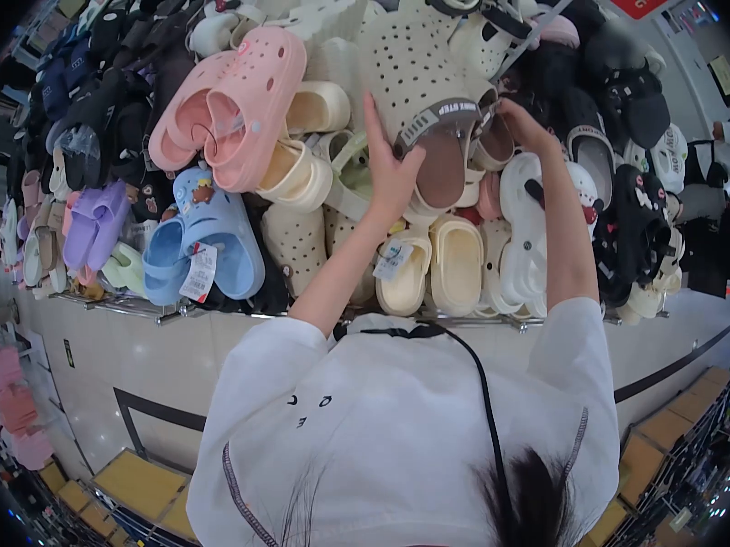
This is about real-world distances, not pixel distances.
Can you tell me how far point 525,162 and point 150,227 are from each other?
790 mm

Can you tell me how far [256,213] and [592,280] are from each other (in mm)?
590

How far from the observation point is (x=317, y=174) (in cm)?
36.7

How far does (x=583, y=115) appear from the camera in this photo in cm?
36.0

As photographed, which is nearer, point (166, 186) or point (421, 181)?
point (421, 181)

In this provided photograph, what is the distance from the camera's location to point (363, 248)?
12.78 inches

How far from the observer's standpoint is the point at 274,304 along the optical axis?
18.89 inches

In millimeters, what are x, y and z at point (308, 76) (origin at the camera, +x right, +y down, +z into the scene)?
(-98, -342, 392)

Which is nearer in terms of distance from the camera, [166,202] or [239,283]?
[239,283]

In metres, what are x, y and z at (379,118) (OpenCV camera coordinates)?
(0.016, -0.178, 0.287)

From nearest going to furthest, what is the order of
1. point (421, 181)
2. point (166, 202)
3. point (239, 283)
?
1. point (421, 181)
2. point (239, 283)
3. point (166, 202)

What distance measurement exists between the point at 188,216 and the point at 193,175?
0.078 meters

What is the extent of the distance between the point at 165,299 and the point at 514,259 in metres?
0.580

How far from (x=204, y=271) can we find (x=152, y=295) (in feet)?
0.401

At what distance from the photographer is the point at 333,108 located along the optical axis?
36.0 centimetres

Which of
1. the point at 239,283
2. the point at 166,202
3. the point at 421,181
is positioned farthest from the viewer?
the point at 166,202

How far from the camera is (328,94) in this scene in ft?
1.148

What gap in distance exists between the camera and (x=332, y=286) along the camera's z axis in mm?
323

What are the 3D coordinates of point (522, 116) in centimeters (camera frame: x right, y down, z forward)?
(23.4, -23.4, 32.0)

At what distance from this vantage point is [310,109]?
1.348 ft

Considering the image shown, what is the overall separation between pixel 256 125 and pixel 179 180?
0.650 feet

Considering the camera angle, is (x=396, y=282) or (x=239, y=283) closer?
(x=239, y=283)

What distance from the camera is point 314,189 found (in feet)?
1.206
